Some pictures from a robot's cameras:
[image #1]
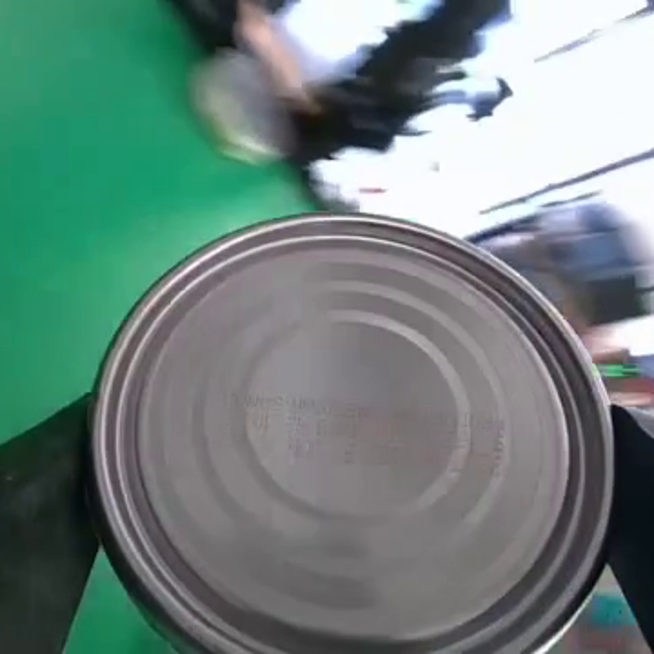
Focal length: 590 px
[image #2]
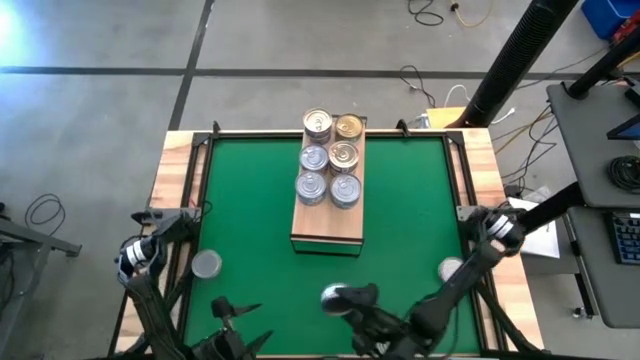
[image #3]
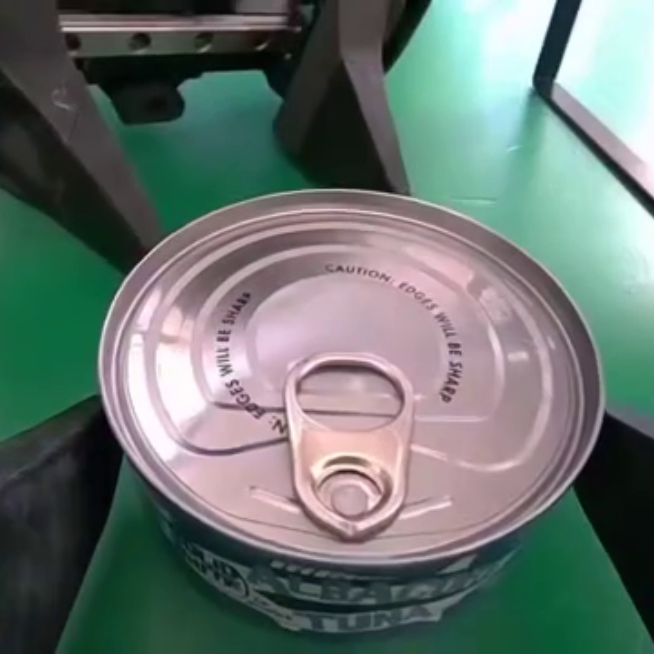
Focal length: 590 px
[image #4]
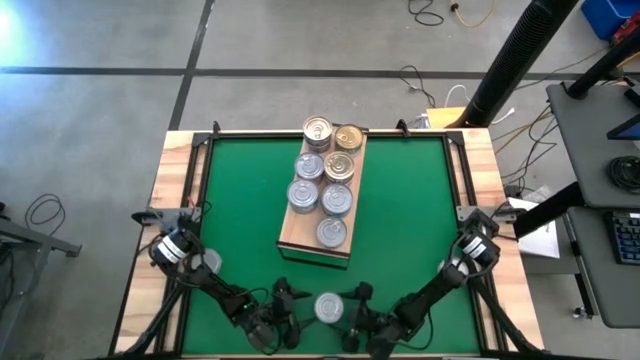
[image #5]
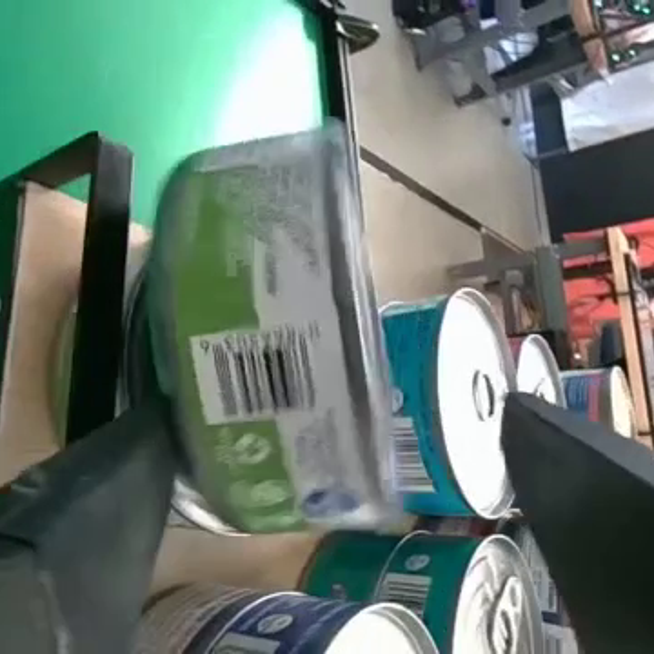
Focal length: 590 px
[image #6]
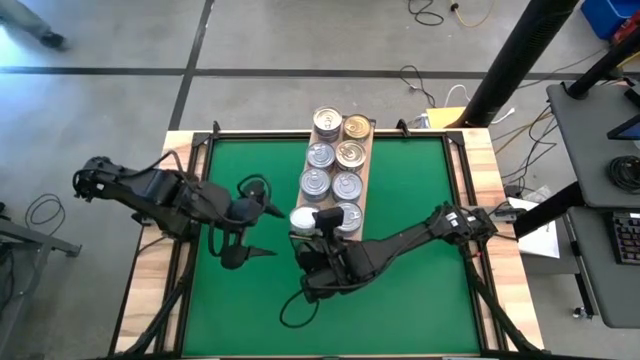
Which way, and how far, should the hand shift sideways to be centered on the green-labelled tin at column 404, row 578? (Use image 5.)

Right by 2.4 centimeters

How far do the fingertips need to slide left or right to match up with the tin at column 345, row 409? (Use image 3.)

Left by 0.4 centimeters

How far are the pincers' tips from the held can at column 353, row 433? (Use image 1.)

1.6 centimeters

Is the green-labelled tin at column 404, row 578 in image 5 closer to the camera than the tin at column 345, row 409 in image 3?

No

